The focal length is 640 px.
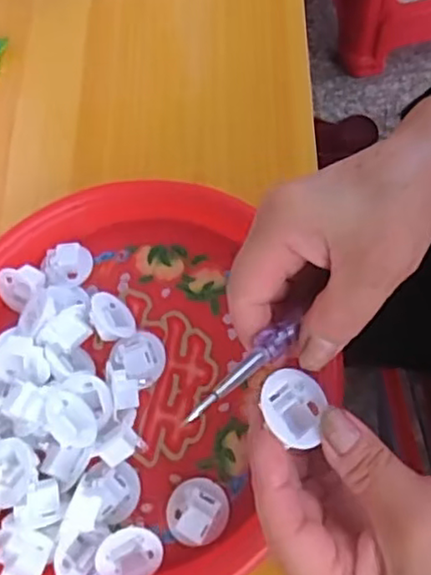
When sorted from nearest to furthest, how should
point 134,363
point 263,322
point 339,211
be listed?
point 339,211, point 263,322, point 134,363

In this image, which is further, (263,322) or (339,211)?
(263,322)

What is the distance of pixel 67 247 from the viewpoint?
422 mm

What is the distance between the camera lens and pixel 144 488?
1.259 feet

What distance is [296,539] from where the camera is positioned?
0.257 m

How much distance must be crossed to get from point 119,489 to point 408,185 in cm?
23.4

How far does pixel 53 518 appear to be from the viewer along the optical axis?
356 millimetres

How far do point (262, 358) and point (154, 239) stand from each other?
0.583ft

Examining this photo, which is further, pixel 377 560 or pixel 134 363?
pixel 134 363

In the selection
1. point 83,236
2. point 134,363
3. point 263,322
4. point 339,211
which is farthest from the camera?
point 83,236

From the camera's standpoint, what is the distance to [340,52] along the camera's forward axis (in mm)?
1018

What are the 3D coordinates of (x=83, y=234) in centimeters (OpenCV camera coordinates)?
(-8.6, -3.7, 43.5)

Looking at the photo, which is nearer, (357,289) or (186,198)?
(357,289)

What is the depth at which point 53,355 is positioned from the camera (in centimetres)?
39.1

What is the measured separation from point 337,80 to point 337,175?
0.845 meters

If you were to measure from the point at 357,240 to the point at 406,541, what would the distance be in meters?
0.113

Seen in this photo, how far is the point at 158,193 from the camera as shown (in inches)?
16.54

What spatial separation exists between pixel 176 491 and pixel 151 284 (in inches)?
4.84

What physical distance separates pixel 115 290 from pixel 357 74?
2.523 feet

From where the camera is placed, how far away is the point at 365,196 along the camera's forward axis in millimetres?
252

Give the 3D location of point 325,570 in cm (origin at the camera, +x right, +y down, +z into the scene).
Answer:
(4.3, 10.4, 25.4)

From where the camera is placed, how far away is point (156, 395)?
0.399 metres

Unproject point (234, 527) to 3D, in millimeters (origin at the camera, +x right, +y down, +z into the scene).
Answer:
(12, 127, 368)
